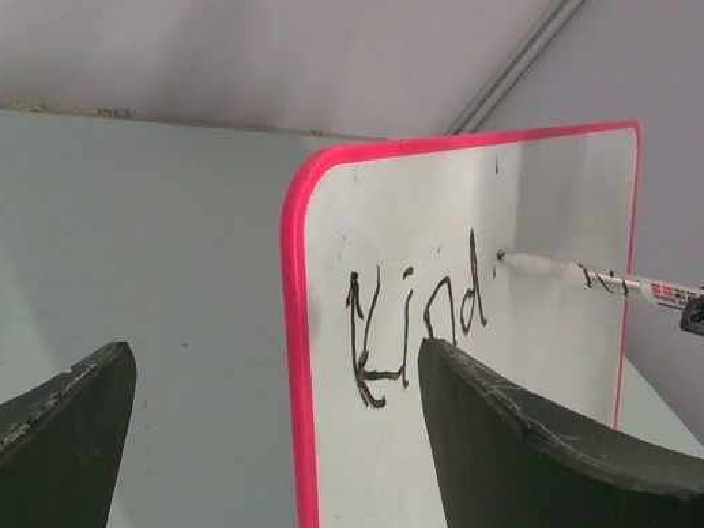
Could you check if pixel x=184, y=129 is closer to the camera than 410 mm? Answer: No.
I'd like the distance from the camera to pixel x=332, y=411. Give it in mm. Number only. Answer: 194
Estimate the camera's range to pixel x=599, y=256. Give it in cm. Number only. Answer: 44.7
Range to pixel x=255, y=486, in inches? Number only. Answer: 14.2
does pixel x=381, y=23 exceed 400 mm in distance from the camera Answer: Yes.
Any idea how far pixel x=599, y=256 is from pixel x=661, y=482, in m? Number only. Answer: 0.411
